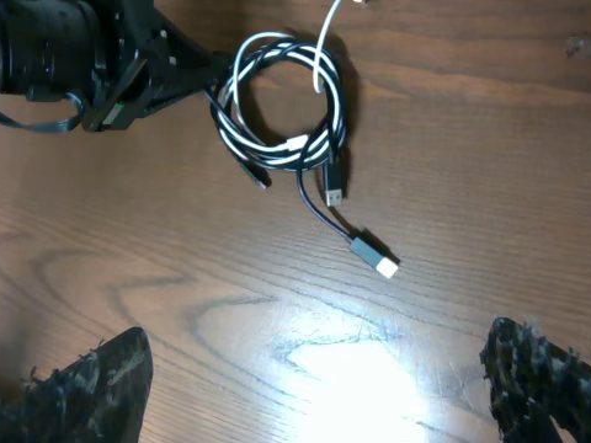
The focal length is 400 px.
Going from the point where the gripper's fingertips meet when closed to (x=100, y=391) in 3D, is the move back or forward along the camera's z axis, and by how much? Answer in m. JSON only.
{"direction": "back", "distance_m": 0.022}

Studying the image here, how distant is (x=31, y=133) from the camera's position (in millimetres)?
451

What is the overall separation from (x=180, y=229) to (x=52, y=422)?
329 millimetres

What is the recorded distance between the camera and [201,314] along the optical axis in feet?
1.232

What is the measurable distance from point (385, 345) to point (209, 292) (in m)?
0.164

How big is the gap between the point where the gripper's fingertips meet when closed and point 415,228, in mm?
228

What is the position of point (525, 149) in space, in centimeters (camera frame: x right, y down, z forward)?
(16.1, -5.1, 27.4)

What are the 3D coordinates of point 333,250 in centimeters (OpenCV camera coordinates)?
(3.1, 2.4, 32.7)

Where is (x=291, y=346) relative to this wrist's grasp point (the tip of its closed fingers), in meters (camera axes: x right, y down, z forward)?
(-0.006, 0.073, 0.248)

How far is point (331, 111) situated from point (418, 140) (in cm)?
6.9

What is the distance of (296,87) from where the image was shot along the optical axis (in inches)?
13.18

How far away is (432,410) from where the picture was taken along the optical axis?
302 millimetres

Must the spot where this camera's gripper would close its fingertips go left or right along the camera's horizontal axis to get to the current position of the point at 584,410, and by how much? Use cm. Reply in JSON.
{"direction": "right", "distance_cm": 4.3}

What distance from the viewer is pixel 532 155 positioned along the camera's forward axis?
0.892 ft

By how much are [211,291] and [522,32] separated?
323mm

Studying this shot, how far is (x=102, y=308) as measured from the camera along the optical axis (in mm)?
421

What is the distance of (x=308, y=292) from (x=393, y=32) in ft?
0.714

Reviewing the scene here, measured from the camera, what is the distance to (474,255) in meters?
0.288

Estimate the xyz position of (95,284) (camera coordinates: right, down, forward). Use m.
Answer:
(-0.209, 0.066, 0.423)

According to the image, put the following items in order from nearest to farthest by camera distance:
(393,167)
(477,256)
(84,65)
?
1. (84,65)
2. (477,256)
3. (393,167)

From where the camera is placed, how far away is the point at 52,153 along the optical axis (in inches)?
17.34

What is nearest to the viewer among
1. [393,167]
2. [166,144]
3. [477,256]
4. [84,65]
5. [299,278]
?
[84,65]

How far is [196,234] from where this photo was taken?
1.230 ft

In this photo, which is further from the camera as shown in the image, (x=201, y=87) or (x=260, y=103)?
(x=260, y=103)

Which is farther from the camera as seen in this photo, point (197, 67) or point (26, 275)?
point (26, 275)

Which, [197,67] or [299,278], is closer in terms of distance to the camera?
[197,67]

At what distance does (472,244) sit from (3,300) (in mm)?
516
